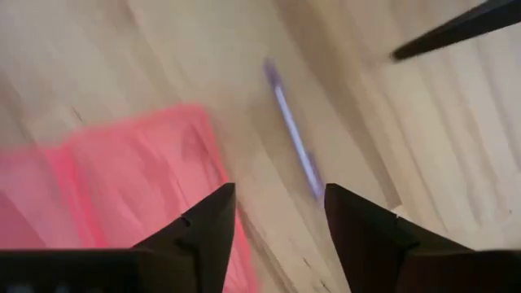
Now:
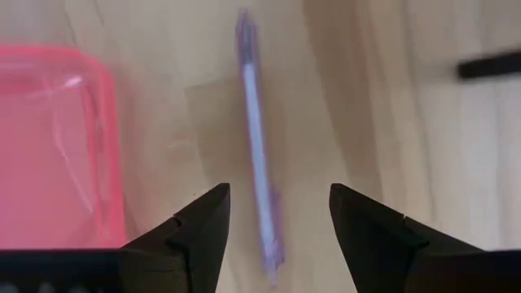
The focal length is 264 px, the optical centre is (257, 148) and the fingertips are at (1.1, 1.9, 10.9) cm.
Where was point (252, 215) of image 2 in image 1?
[300, 170]
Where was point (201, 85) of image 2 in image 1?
[253, 105]
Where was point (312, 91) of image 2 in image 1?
[315, 89]
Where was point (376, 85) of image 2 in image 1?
[348, 75]
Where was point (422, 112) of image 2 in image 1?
[380, 85]
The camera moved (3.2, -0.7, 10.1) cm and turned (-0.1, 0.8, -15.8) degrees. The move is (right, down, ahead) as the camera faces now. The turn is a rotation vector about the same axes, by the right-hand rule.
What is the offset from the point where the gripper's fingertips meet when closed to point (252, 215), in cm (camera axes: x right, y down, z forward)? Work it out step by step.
Same point in image 1: (300, 170)
Lens distortion: small
Without the rotation = (300, 170) rotated by (0.1, -0.8, 15.8) degrees = (289, 180)
Shift in x = 289 - 252 = 37 px
Pixels from centre = 289 - 257 = 32 px
Depth = (focal length * move right - pixels from centre * move ahead) / shift = (264 * 3.2 - 32 * 10.1) / 37 = (844.8 - 323.2) / 37 = 521.6 / 37 = 14.1 cm
Right of the camera = (x - centre x) * depth / focal length = (252 - 257) * 14.1 / 264 = -0.3 cm
Down from the camera = (y - centre y) * depth / focal length = (215 - 148) * 14.1 / 264 = 3.6 cm
From the fingertips = (right, down, depth) - fingertips = (-0.3, 3.6, 14.1) - (1.1, 1.9, 10.9) = (-1.4, 1.7, 3.2) cm
Is that point where the fingertips would close? no
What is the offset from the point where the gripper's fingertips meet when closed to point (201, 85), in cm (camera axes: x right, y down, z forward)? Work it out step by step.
Same point in image 1: (253, 105)
Lens distortion: small
Without the rotation = (253, 105) rotated by (0.1, -0.8, 15.8) degrees = (261, 105)
Shift in x = 261 - 201 = 60 px
Pixels from centre = 261 - 257 = 4 px
Depth = (focal length * move right - pixels from centre * move ahead) / shift = (264 * 3.2 - 4 * 10.1) / 60 = (844.8 - 40.4) / 60 = 804.4 / 60 = 13.4 cm
Right of the camera = (x - centre x) * depth / focal length = (201 - 257) * 13.4 / 264 = -2.8 cm
Down from the camera = (y - centre y) * depth / focal length = (85 - 148) * 13.4 / 264 = -3.2 cm
From the fingertips = (right, down, depth) - fingertips = (-2.8, -3.2, 13.4) - (1.1, 1.9, 10.9) = (-3.9, -5.1, 2.5) cm
Is that point where the fingertips would close? no
